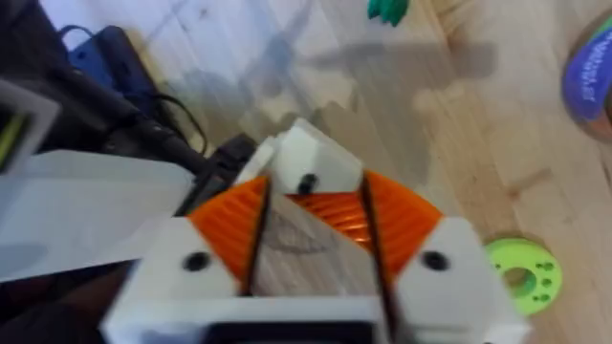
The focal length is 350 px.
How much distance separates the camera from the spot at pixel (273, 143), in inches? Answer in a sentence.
Looking through the camera, the spot at pixel (273, 143) is about 7.5 inches away.
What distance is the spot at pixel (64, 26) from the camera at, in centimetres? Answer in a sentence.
Seen from the camera, the spot at pixel (64, 26) lies at a depth of 37.8 centimetres.
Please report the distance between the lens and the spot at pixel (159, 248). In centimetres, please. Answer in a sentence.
From the lens, the spot at pixel (159, 248) is about 12.7 centimetres away.
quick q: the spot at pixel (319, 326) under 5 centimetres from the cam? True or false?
false
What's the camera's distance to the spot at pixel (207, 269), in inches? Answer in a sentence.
The z-distance from the camera to the spot at pixel (207, 269) is 4.5 inches.
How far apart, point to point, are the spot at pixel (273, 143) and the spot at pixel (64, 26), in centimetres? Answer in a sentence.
A string stretched from the spot at pixel (273, 143) to the spot at pixel (64, 26) would measure 34.0 centimetres.
